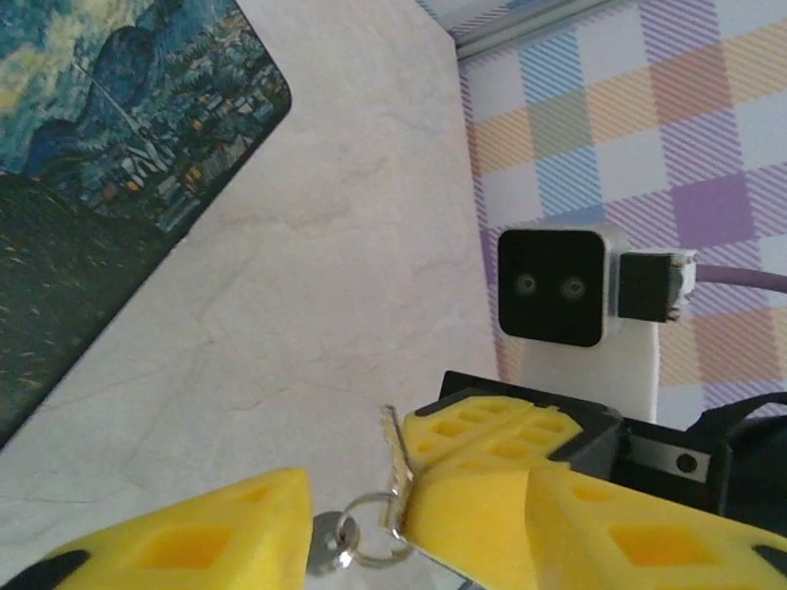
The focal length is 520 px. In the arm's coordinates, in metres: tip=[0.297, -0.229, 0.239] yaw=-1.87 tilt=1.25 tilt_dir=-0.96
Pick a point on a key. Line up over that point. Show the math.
Key: pixel (398, 456)
Spot straight below the gripper: left of the picture
Error right in the picture ≈ 0.027 m
Error up in the picture ≈ 0.010 m
Picture right, in the arm's axes = (cos(yaw), sin(yaw)) = (cos(-1.87), sin(-1.87)) = (-0.295, -0.956)
Picture up, in the arm's axes = (-sin(yaw), cos(yaw)) = (0.956, -0.295)
Move = error right × picture right + error up × picture up = 0.027 × (-0.295, -0.956) + 0.010 × (0.956, -0.295) = (0.002, -0.029) m
New position = tip + move = (0.297, -0.229) + (0.002, -0.029) = (0.299, -0.258) m
Length of the move = √(0.002² + (-0.029)²) = 0.029 m
Lined up before the move (within 0.02 m)? 0.029 ≥ 0.02, so no
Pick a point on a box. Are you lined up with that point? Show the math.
Box: pixel (106, 139)
Spot straight below the gripper: left of the picture
Error right in the picture ≈ -0.007 m (measured in the arm's xy plane; from this camera angle, the point appears right of the landing spot)
Error up in the picture ≈ 0.125 m
Picture right, in the arm's axes = (cos(yaw), sin(yaw)) = (cos(-1.87), sin(-1.87)) = (-0.295, -0.956)
Picture up, in the arm's axes = (-sin(yaw), cos(yaw)) = (0.956, -0.295)
Move = error right × picture right + error up × picture up = -0.007 × (-0.295, -0.956) + 0.125 × (0.956, -0.295) = (0.122, -0.030) m
New position = tip + move = (0.297, -0.229) + (0.122, -0.030) = (0.419, -0.259) m
Length of the move = √(0.122² + (-0.030)²) = 0.126 m
Lined up (within 0.02 m)? 0.126 ≥ 0.02, so no
